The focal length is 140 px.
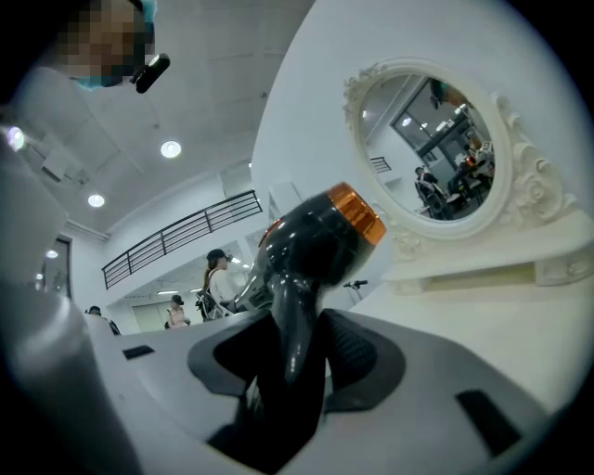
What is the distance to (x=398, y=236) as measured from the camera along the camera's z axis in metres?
0.545

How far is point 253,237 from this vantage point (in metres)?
3.477

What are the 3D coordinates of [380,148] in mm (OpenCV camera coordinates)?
(348, -383, 486)

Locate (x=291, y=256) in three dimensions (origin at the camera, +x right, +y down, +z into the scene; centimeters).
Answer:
(-0.5, 1.3, 10.5)

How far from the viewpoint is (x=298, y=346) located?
82 mm

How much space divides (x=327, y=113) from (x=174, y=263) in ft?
14.231

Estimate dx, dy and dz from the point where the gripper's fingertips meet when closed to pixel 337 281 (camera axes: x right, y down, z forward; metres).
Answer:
(0.038, -0.019, 0.000)

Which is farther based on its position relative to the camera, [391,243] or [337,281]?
[391,243]

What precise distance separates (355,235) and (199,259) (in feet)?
13.249

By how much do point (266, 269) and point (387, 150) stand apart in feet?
2.148

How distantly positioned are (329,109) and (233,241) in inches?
134.08

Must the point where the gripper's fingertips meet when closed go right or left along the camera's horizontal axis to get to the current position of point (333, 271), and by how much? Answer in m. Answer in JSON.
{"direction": "right", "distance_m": 0.034}

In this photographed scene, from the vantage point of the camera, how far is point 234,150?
12.332ft

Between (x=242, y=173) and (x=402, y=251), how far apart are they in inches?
184.00

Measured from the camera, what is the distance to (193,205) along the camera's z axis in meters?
3.488

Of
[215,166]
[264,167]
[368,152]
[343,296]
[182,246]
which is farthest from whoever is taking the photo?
[215,166]

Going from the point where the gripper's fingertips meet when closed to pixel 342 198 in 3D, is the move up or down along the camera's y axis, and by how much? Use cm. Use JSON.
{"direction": "up", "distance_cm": 8.2}

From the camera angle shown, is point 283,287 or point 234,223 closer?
point 283,287

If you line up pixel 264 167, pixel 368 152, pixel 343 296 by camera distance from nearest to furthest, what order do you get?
pixel 368 152 → pixel 343 296 → pixel 264 167

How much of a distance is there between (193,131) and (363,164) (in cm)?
458.9

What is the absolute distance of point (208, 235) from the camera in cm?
330.8

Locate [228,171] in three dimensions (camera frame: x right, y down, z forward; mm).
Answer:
(-2299, -2252, 4108)

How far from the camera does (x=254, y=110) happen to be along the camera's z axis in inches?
122.50

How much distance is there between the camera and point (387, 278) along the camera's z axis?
1.768 feet

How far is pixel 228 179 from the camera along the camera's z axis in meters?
3.938

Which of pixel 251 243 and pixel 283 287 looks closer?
pixel 283 287

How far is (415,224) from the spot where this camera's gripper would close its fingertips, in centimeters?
57.8
